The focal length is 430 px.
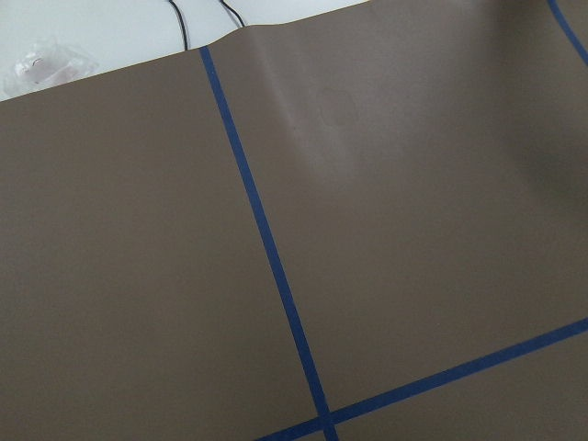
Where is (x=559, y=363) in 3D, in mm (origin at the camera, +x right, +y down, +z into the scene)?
(230, 122, 367)

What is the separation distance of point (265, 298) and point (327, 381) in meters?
0.09

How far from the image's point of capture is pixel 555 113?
45.7cm

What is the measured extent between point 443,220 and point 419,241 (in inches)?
1.32

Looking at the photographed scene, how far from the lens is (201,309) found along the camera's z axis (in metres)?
0.38

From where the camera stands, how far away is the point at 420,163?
0.43m

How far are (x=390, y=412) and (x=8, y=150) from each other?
44.8 cm

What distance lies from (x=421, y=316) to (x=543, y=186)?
0.616 ft

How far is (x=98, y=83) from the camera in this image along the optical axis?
46.9cm

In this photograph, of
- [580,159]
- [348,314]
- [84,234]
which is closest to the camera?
[348,314]

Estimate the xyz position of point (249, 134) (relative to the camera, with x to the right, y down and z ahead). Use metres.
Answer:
(-0.047, -0.092, 0.447)

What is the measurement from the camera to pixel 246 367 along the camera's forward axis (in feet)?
1.20

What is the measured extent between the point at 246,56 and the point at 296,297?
0.913ft

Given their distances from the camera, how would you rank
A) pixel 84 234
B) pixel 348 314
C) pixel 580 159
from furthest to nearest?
pixel 580 159, pixel 84 234, pixel 348 314

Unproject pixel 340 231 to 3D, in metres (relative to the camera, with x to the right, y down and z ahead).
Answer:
(0.044, 0.009, 0.409)

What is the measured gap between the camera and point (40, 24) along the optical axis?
62.8 cm

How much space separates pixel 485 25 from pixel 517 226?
9.92 inches

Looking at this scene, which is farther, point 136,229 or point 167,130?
point 167,130

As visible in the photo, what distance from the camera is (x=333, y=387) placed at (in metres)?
0.36

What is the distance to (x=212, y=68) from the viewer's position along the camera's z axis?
476 millimetres

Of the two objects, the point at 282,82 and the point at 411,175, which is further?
the point at 282,82

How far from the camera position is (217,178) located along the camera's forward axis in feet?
1.41
